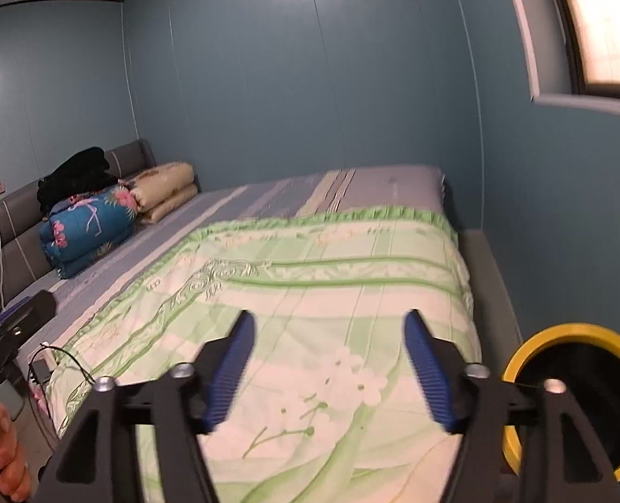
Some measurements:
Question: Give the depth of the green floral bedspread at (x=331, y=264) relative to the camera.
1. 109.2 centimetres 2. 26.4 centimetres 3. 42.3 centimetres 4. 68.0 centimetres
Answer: 4.

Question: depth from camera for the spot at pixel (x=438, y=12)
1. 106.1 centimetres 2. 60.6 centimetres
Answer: 1.

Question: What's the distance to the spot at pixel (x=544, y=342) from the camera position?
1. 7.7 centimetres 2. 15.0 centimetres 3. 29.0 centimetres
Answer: 3.

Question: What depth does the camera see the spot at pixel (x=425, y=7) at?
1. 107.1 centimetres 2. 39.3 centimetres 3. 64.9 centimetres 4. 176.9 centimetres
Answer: 1.

